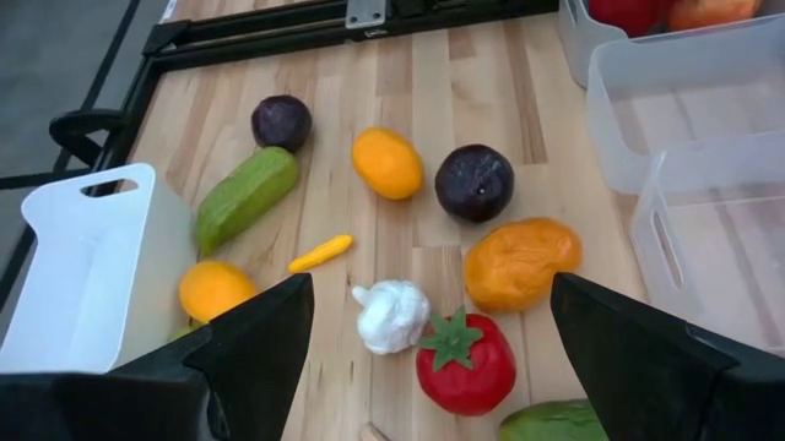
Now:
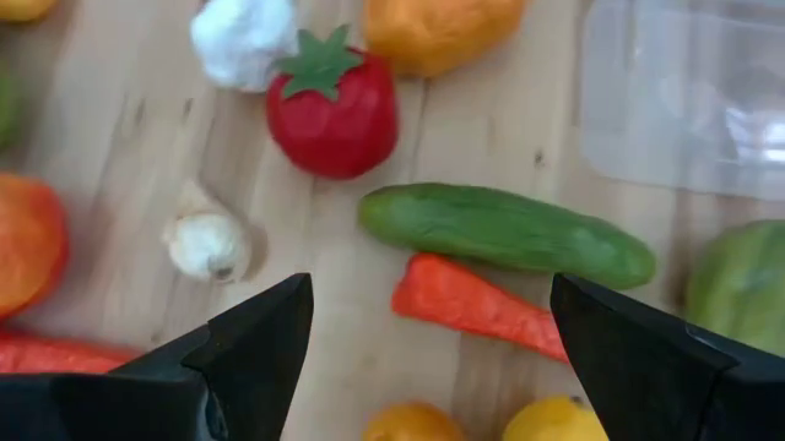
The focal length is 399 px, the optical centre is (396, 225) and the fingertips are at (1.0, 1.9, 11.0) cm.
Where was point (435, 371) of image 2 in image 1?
out of view
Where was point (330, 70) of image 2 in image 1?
[460, 342]
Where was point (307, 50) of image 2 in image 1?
[439, 328]
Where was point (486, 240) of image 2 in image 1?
out of view
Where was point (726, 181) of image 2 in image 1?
out of view
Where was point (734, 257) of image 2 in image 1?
out of view
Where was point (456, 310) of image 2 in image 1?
out of view
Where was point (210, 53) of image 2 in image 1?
[371, 337]
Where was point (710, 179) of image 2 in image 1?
out of view
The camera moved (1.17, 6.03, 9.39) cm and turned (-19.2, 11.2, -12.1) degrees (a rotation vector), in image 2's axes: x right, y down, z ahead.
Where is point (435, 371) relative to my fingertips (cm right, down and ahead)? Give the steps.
Same point in image 1: out of view, so can't triangulate
Depth by eye ≈ 22.3 cm
Right of the camera = (x − centre x) × depth ÷ focal length = (435 − 396) × 22.3 ÷ 399 = 2.2 cm
Down from the camera = (y − centre y) × depth ÷ focal length = (371 − 225) × 22.3 ÷ 399 = 8.2 cm
From the fingertips = (right, down, depth) − fingertips = (2.2, 8.2, 22.3) − (1.0, 1.9, 11.0) = (1.2, 6.3, 11.3) cm
If I closed now, would that point be between the fingertips? no
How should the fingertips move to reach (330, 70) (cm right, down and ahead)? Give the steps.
Same point in image 1: (460, 342)
Lens distortion: small
With the camera's turn undone = (460, 342) rotated by (19.2, -11.2, 12.1) degrees = (369, 207)
Shift in y = 207 − 70 = 137 px
Pixels from centre = 207 − 225 = -18 px
Depth = (focal length × move down − pixels from centre × move ahead) ÷ shift = (399 × 6.03 − (-18) × 9.39) ÷ 137 = (2405.97 − (-169.02)) ÷ 137 = 2574.99 ÷ 137 = 18.8 cm
Right of the camera = (x − centre x) × depth ÷ focal length = (330 − 396) × 18.8 ÷ 399 = -3.1 cm
Down from the camera = (y − centre y) × depth ÷ focal length = (70 − 225) × 18.8 ÷ 399 = -7.3 cm
From the fingertips = (right, down, depth) − fingertips = (-3.1, -7.3, 18.8) − (1.0, 1.9, 11.0) = (-4.1, -9.2, 7.8) cm
If I closed now, would that point be between the fingertips? no
